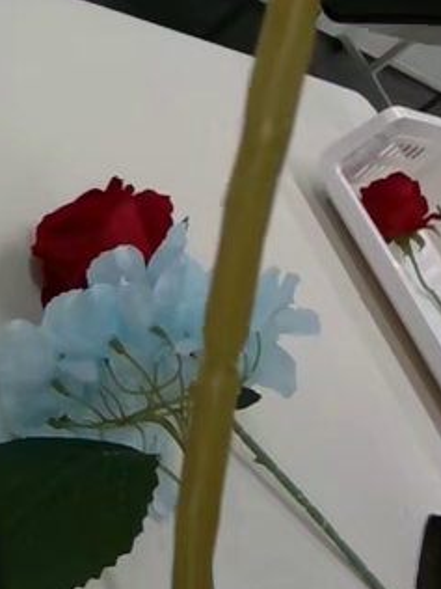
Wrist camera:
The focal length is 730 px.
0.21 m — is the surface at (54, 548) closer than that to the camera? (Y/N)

N

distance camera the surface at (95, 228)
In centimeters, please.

around 38.8 cm

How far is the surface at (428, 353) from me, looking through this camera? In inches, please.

around 28.2 in

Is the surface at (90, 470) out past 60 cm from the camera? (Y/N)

N

